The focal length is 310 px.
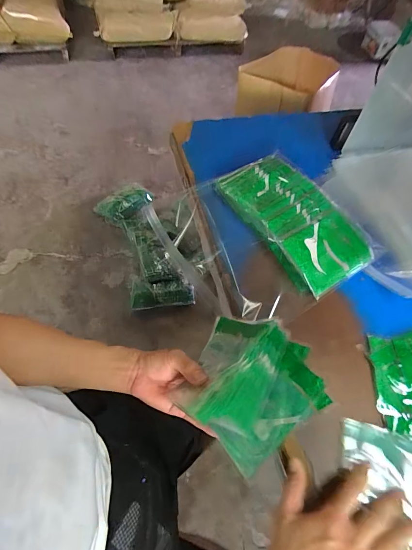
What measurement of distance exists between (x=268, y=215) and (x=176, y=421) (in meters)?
0.381

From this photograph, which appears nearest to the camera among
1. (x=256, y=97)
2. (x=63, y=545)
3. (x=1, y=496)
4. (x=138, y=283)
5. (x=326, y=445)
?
(x=1, y=496)

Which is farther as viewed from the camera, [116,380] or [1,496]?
[116,380]

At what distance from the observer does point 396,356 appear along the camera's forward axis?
442 millimetres

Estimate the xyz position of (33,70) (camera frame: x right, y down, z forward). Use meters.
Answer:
(-1.191, -1.411, 2.141)

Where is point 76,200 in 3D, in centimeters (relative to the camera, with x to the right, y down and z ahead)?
(-68.7, -39.4, 164.5)

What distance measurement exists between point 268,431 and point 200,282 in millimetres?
888

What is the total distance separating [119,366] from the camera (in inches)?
16.85

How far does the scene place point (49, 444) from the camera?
1.135 ft

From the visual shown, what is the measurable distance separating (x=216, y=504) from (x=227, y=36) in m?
2.414

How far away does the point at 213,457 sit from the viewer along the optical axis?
3.168ft

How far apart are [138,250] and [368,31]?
7.501 feet

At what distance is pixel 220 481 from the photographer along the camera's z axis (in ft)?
3.085

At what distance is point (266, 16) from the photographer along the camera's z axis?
1.986 meters

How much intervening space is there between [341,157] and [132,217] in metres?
1.017

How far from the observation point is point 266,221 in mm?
516

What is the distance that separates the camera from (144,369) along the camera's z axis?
1.368ft

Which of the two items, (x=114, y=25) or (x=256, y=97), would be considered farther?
(x=114, y=25)

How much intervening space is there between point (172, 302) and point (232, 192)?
0.740m

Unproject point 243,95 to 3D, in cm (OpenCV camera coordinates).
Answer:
(12.3, -59.0, 102.1)

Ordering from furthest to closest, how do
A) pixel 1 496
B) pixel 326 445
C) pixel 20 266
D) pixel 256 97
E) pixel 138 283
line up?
pixel 20 266, pixel 138 283, pixel 256 97, pixel 326 445, pixel 1 496

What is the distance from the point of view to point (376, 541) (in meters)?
0.307

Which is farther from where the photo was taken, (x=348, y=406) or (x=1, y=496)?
(x=348, y=406)
